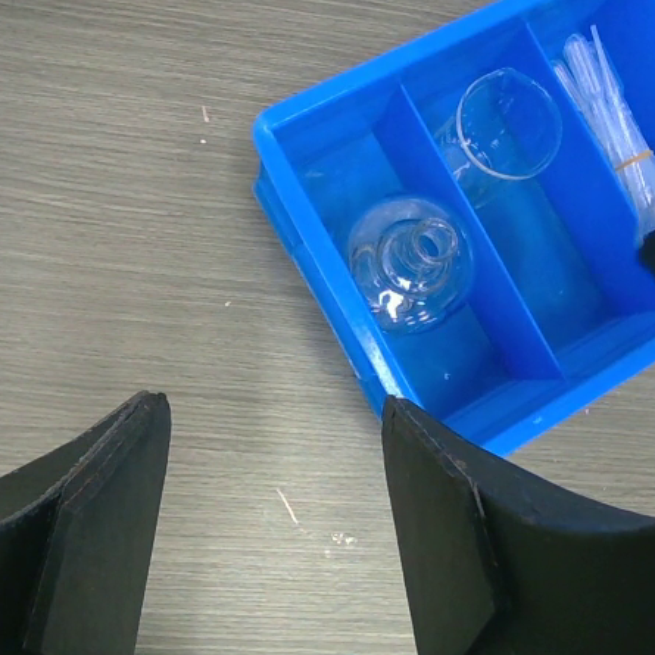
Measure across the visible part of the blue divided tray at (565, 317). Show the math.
Real size ≈ 19.3 cm
Opposite edges: (426, 36), (616, 383)
Size in pixels = √((616 − 426)² + (383 − 36)²) = 396 px
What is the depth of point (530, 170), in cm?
36.3
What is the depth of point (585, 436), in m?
0.364
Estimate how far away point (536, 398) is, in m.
0.294
